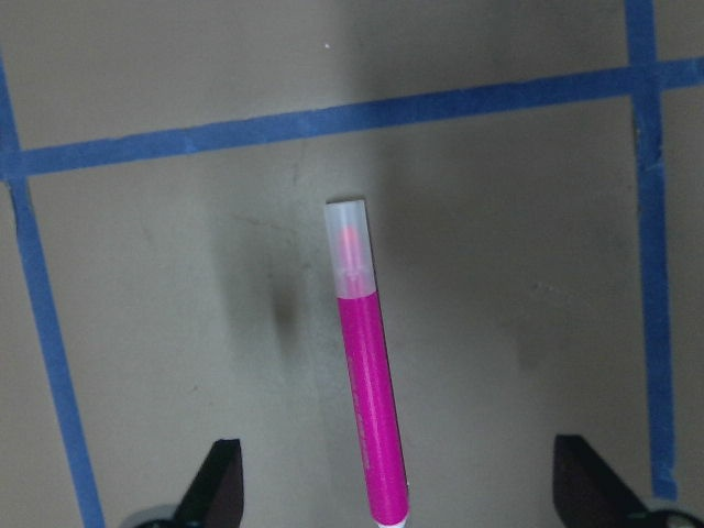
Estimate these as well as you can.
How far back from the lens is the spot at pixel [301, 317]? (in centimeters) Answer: approximately 20.0 centimeters
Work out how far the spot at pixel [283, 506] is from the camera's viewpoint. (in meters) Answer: approximately 0.214 meters
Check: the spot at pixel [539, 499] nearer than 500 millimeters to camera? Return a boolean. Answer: true
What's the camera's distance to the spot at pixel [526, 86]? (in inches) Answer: approximately 7.2 inches
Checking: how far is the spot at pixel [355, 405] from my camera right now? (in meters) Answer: approximately 0.198 meters
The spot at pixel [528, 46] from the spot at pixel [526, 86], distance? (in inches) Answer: approximately 0.5 inches
